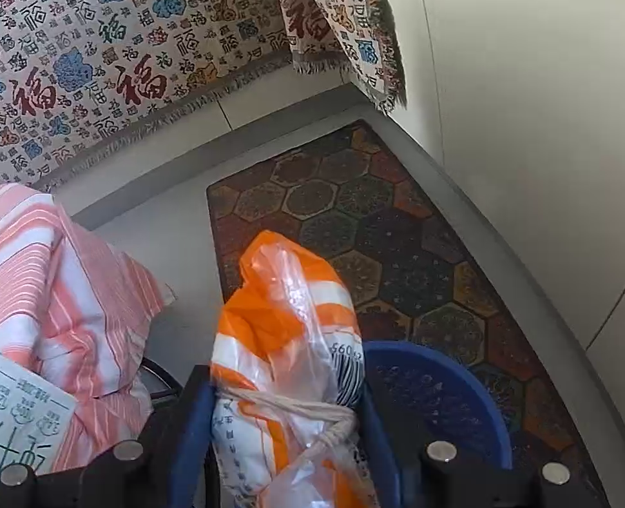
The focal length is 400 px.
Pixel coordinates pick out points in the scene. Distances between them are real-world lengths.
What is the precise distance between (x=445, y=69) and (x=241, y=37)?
0.526 meters

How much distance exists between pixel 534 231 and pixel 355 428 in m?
0.479

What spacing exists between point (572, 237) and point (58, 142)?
1.065m

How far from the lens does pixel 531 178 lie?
432 millimetres

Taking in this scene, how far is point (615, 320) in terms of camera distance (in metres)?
0.344

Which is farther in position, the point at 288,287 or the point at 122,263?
the point at 122,263

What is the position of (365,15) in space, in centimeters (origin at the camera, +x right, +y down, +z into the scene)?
(9.7, -40.7, 58.7)

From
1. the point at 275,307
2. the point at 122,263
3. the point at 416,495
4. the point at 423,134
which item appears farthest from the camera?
the point at 423,134

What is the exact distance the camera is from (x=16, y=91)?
2.245ft

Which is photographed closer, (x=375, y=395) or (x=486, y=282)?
(x=375, y=395)

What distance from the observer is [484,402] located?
0.987 feet

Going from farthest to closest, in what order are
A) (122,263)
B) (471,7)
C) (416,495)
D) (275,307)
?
(122,263) > (471,7) > (275,307) > (416,495)

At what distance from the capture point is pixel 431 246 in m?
0.732

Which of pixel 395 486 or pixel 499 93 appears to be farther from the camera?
pixel 499 93

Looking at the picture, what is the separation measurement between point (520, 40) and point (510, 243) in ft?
1.040

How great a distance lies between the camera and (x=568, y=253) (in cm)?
40.6

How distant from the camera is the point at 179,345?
749 millimetres

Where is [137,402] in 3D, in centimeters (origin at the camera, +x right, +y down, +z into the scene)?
(-21.6, 18.4, 43.3)

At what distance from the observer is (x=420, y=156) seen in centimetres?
89.6

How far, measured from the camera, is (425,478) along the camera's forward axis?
0.066m

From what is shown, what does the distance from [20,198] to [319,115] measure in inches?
32.56

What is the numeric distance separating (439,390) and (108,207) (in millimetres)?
1014

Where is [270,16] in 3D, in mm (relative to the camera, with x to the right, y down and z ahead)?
(-88, -554, 801)
